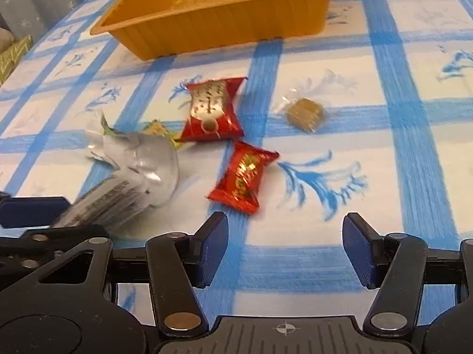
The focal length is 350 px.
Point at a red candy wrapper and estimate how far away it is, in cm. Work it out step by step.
Location: (237, 189)
Edge pixels: (231, 206), (255, 147)
Size in the image = √((255 − 231)² + (206 − 147)²) = 64 px
True size ≈ 3.9 cm
Distance from the camera = focal length × true size / size in the image = 350 × 3.9 / 64 = 21.3 cm
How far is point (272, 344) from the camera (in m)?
0.051
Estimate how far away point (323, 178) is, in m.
0.213
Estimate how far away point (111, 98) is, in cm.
33.0
